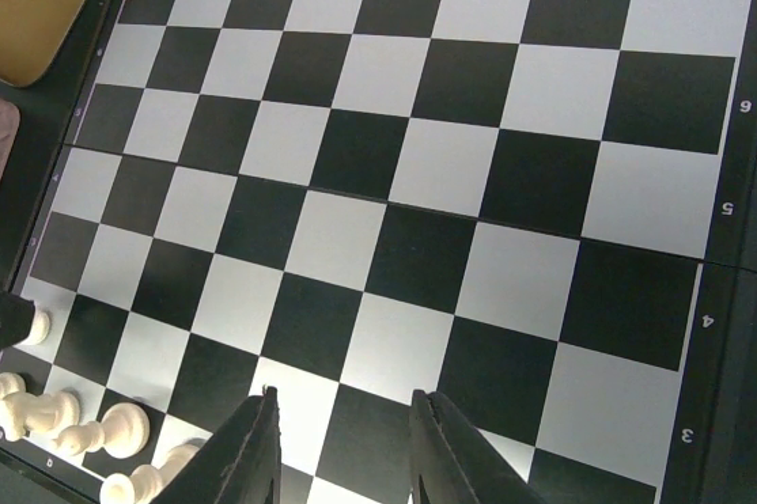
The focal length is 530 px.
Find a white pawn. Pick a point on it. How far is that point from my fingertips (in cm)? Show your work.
Where the fingertips would meet: at (344, 422), depth ≈ 9.6 cm
White pawn: at (121, 432), depth ≈ 19.3 cm
Forward = object depth − fingertip depth = 19.3 − 9.6 = 9.7 cm
Right of the fingertips ≈ -7.8 cm
Down from the fingertips ≈ 3.8 cm
Distance = √(forward² + right² + down²) = √(9.7² + (-7.8)² + 3.8²) = 13.0 cm
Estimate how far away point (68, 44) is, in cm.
29.1
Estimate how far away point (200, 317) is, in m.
0.20
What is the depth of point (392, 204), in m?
0.19
